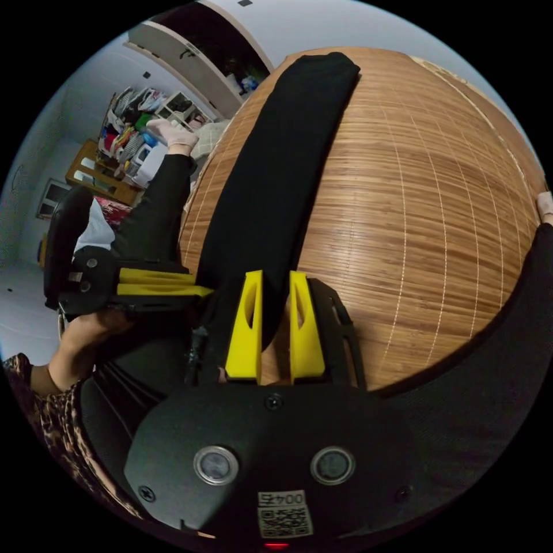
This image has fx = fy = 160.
nearer to lens (the spot at (274, 254) / the spot at (158, 205)) ... The spot at (274, 254).
nearer of the spot at (371, 326) and the spot at (260, 159) ... The spot at (371, 326).
camera depth of the spot at (378, 240) ... 18.4 centimetres.
line length the spot at (307, 228) to the spot at (266, 374) ... 22.6 centimetres.
distance camera to the spot at (307, 228) ... 22.3 centimetres.
Distance (the spot at (274, 254), the spot at (371, 326)) ... 15.8 centimetres.
the spot at (260, 159) to the spot at (378, 240) dist ... 24.0 centimetres.
